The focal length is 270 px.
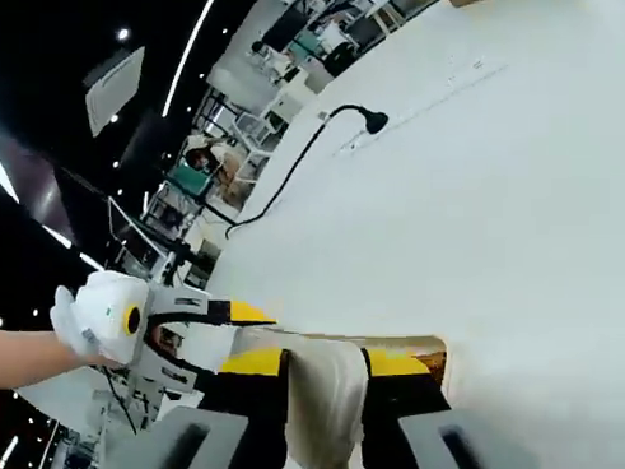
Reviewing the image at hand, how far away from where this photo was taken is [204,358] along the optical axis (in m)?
0.433

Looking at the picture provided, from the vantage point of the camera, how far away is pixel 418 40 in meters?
0.471

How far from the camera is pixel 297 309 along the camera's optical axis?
29.6cm

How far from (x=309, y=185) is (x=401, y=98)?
0.718 feet

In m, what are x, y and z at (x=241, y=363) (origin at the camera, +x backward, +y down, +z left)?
(-0.091, 0.049, 0.027)

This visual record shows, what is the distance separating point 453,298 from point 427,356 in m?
0.046

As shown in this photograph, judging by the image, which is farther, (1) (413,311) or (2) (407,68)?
(2) (407,68)

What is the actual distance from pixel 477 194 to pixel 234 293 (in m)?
0.431

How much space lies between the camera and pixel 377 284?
0.732 feet

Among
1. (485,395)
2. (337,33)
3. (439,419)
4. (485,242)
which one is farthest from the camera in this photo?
(337,33)

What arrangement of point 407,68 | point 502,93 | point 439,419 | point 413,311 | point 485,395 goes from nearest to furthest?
1. point 439,419
2. point 485,395
3. point 413,311
4. point 502,93
5. point 407,68

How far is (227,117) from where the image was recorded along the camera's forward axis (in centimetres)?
547.1

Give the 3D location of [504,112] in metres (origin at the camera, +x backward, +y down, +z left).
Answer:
(-0.189, -0.115, -0.183)

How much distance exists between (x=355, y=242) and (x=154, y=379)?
0.243 metres

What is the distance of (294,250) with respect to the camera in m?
0.382

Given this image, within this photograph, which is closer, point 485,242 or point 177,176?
point 485,242

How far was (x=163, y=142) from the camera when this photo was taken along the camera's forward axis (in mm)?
1840

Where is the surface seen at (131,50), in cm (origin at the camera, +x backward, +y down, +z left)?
(-212.5, -220.5, 220.3)

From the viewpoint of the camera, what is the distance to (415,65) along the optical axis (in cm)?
40.4

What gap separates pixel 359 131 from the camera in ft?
1.409

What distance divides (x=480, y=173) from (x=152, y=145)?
7.128ft

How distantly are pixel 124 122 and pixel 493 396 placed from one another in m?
5.204

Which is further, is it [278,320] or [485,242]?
[278,320]
